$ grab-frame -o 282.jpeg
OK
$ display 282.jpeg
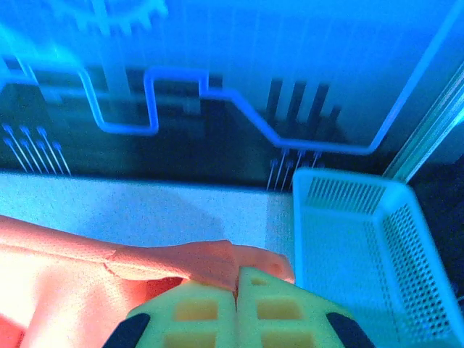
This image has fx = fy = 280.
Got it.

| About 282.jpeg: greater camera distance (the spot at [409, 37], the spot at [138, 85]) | the spot at [138, 85] |
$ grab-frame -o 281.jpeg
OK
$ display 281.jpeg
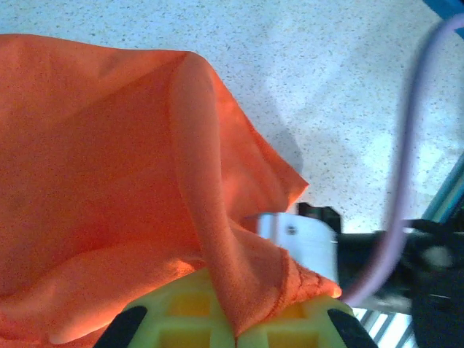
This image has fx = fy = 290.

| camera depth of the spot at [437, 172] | 16.1in |
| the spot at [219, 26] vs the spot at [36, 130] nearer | the spot at [36, 130] |
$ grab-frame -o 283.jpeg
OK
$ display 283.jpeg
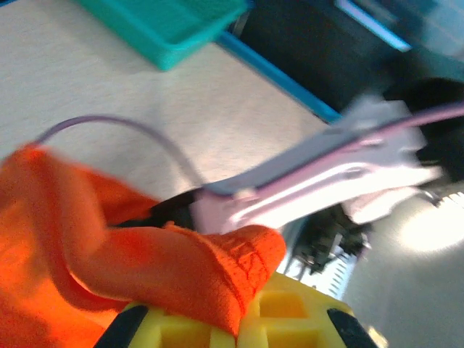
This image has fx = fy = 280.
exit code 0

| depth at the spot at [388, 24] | 21.2in |
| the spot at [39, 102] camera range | 19.3in |
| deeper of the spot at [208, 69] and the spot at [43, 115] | the spot at [208, 69] |
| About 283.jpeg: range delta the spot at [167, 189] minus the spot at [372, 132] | 12.4in |
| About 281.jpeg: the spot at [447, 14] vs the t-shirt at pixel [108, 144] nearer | the t-shirt at pixel [108, 144] |
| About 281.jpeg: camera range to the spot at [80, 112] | 12.1in |
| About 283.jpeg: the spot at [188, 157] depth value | 21.2in |
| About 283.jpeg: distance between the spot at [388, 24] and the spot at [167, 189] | 20.7in |
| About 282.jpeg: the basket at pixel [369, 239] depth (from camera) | 25.0in |
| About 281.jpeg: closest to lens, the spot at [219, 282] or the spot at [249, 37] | the spot at [219, 282] |
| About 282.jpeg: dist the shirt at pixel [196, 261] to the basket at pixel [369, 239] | 25.5in |
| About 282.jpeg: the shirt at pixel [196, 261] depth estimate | 3.3in |
